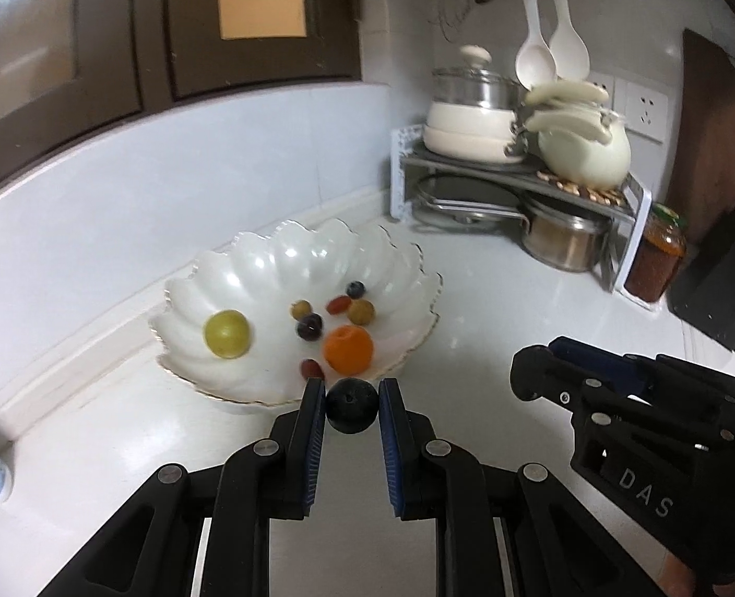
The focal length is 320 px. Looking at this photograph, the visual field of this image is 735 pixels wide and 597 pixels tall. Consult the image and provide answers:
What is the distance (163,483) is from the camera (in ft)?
0.188

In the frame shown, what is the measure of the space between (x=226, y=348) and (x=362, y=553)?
21.8 centimetres

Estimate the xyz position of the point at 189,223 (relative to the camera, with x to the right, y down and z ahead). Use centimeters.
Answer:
(-21.4, -9.3, 34.0)

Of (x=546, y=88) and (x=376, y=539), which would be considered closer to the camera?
(x=376, y=539)

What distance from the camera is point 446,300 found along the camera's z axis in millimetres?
389

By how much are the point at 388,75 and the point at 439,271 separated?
0.377 meters

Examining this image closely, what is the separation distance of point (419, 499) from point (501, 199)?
59.1cm

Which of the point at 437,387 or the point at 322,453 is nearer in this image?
the point at 322,453

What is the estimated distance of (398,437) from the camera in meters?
0.085

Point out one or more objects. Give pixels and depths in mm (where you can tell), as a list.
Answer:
- yellow-green grape (227, 334): 285 mm
- small orange citrus (347, 349): 275 mm
- white scalloped gold-rimmed bowl (261, 275): 394 mm
- blueberry (355, 289): 372 mm
- small round matte-black berry (351, 404): 116 mm
- corner rack (632, 223)

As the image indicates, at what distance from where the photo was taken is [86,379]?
26.9 cm

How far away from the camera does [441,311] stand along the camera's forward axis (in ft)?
1.223

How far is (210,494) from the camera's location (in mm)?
62

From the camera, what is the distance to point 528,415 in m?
0.253

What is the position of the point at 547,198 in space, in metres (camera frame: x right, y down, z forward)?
(0.272, -0.151, 0.414)

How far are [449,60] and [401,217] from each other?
1.230 feet

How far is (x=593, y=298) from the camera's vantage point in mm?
386

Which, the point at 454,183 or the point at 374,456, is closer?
the point at 374,456
